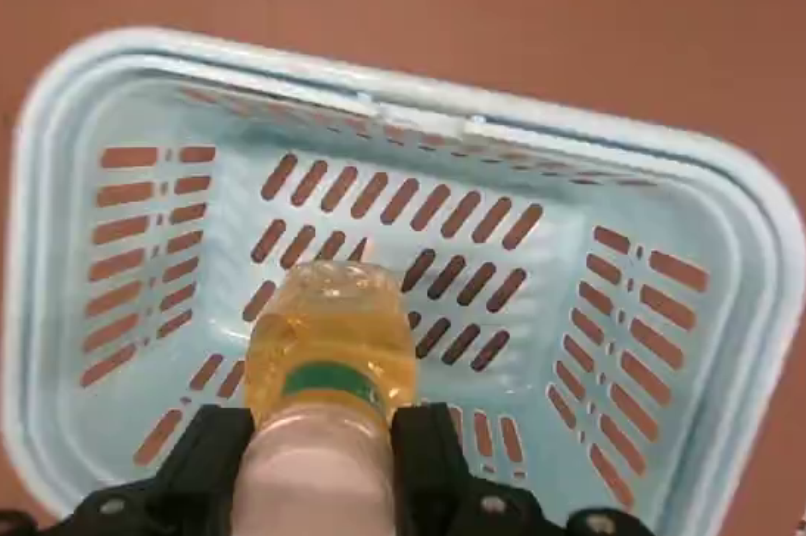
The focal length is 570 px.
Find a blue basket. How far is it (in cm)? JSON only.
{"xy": [603, 268], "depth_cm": 35.8}
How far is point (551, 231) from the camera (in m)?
0.40
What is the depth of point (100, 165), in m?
0.27
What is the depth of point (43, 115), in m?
0.23
